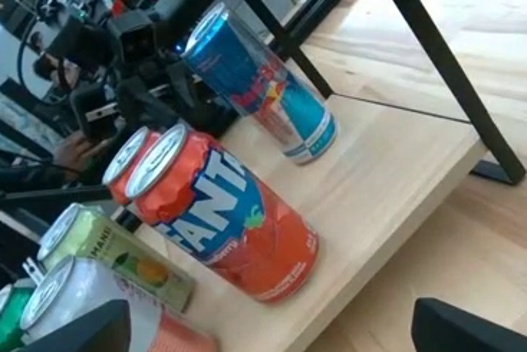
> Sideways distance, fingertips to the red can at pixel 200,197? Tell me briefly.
Maybe 3.0 cm to the left.
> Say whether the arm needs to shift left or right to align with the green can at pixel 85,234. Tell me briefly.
Left, that's it.
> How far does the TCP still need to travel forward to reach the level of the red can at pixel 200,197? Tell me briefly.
Around 15.4 cm forward.
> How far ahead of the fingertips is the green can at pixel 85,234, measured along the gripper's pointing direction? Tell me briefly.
Still 24.3 cm.
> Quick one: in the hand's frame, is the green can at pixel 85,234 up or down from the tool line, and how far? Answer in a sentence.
Go 7.2 cm down.
